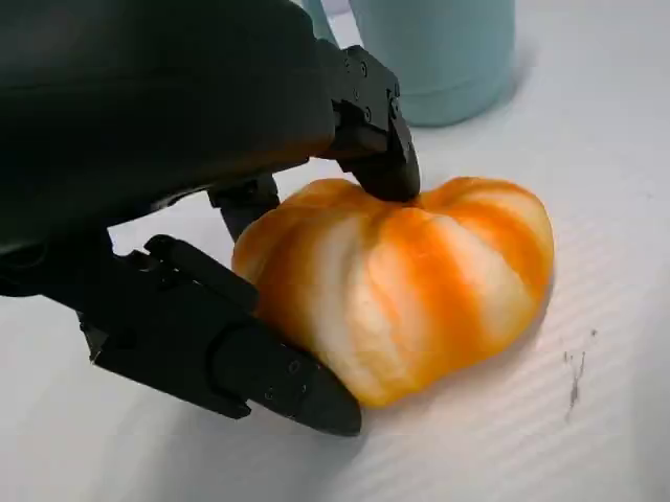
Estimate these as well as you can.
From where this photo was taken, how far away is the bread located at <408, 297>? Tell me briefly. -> It's about 0.110 m away.
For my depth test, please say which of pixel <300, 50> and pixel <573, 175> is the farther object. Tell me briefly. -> Probably pixel <573, 175>.
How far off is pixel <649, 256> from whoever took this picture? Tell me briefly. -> Somewhere near 0.130 m.
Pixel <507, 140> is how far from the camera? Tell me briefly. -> Roughly 0.190 m.
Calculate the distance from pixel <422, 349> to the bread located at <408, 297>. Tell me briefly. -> 0.014 m or so.
